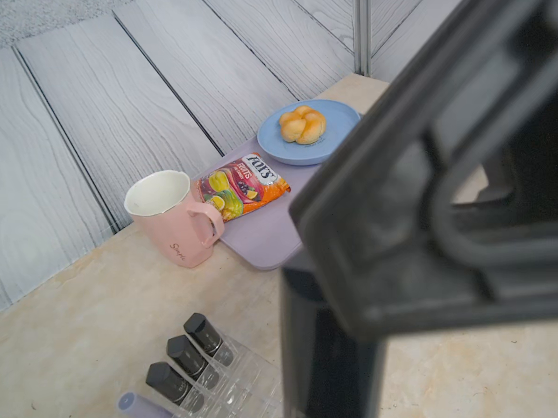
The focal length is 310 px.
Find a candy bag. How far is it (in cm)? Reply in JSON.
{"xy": [240, 186], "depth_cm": 48.4}
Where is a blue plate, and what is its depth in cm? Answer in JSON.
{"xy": [302, 155], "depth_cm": 54.5}
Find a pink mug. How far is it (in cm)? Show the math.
Pixel: (181, 223)
Opposite edges: (150, 239), (196, 199)
Apparent span = √((196 − 150)² + (239 − 199)²) = 61 px
Real span ≈ 7.4 cm
Distance = focal length × real span / apparent span = 310 × 7.4 / 61 = 37.6 cm
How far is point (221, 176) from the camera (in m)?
0.49
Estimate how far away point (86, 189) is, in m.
0.48
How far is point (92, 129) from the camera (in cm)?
46.2
